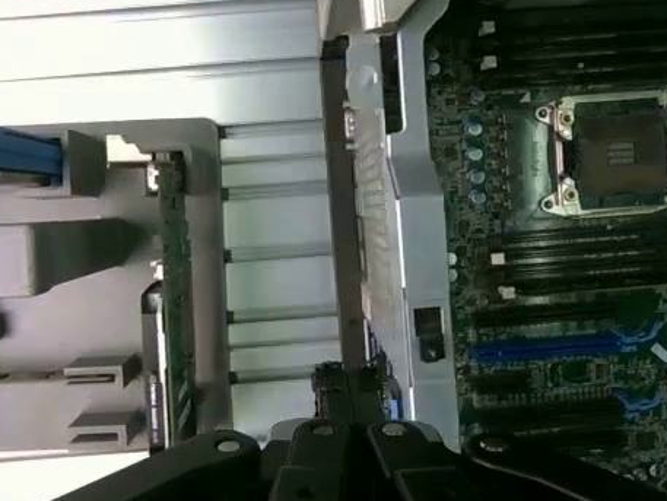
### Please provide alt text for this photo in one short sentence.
A black robotic gripper reaches into an open computer chassis beside a green motherboard.

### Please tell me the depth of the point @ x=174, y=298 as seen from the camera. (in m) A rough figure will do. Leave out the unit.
0.30

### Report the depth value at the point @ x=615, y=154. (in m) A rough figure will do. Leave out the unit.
0.36

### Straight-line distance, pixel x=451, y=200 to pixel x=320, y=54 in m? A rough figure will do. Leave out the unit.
0.12

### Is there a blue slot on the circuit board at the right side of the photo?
Yes, there is.

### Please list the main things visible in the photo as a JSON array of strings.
["black gripper", "green motherboard", "processor socket area", "black memory slots", "blue expansion slot", "metal chassis", "grey plastic panel", "upright green circuit board"]

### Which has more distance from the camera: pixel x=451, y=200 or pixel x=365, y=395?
pixel x=451, y=200

